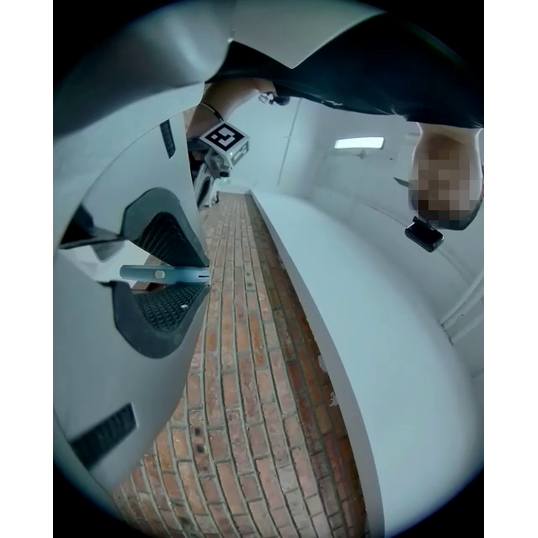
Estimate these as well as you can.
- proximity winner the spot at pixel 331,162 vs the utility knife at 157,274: The utility knife at 157,274.
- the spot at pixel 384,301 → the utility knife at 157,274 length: 964mm.
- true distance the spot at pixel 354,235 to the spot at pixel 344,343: 1640mm.
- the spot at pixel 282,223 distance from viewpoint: 1138mm.
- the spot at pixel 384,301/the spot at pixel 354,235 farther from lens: The spot at pixel 354,235.
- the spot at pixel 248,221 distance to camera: 1375mm.
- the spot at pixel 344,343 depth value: 377mm.
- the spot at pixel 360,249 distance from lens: 1129mm.
